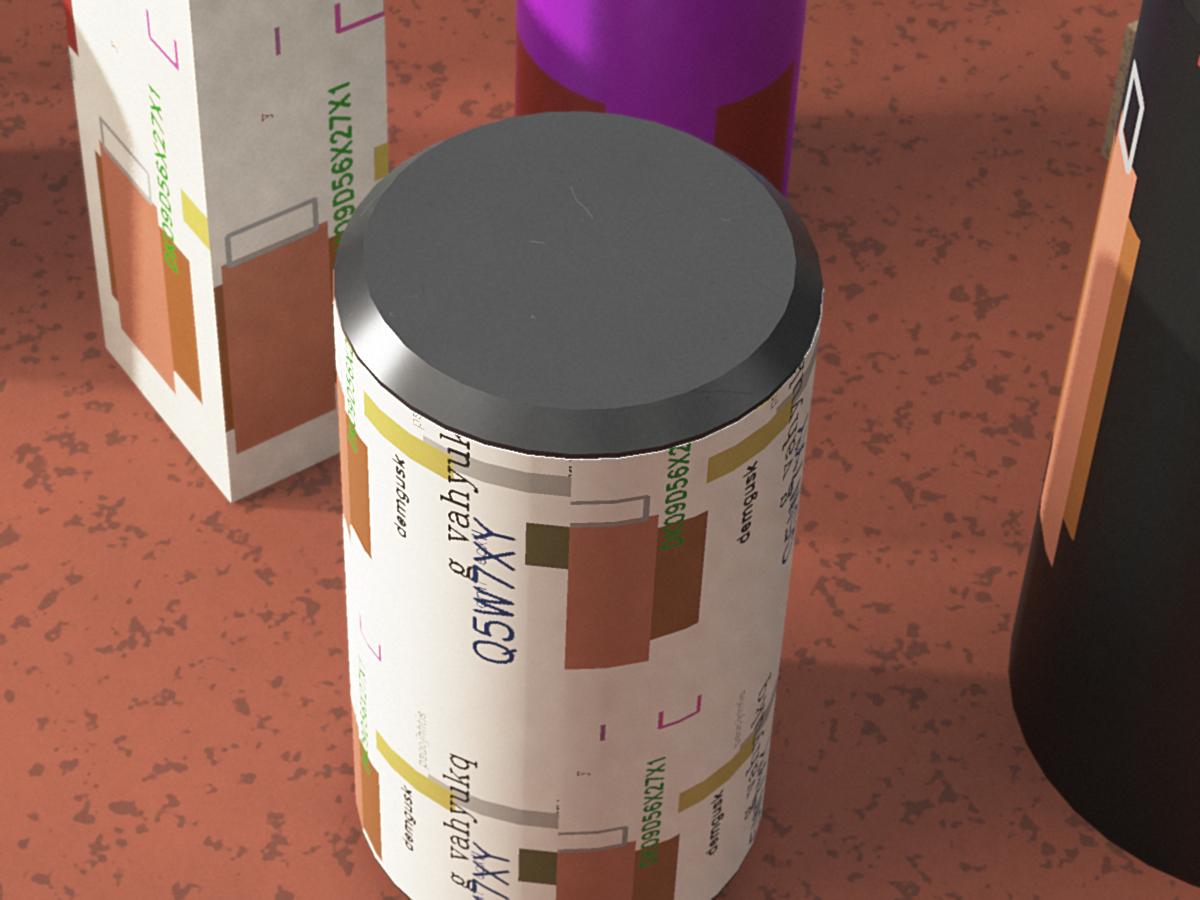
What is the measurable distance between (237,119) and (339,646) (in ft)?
0.311

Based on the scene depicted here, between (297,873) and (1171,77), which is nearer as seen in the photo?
(1171,77)

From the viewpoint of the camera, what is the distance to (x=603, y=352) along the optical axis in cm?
39.1

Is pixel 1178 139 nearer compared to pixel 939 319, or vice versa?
pixel 1178 139

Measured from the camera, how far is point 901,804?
19.47 inches

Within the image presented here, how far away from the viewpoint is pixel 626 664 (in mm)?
417

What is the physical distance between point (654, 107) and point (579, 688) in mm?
152

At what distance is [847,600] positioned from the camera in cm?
52.4

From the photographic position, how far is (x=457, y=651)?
41.9cm

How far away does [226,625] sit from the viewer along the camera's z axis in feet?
1.692

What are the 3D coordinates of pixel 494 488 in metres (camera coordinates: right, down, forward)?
(-0.014, 0.005, 0.392)

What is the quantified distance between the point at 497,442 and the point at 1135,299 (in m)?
0.099

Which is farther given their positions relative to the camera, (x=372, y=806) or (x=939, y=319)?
(x=939, y=319)

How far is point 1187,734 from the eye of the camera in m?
0.462

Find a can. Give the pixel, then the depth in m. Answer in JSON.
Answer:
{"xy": [569, 505], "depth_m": 0.391}

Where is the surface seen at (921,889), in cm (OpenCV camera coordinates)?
(5.1, 7.0, 48.3)

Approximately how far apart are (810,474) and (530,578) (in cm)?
14.9

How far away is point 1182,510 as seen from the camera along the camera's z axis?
1.425 ft
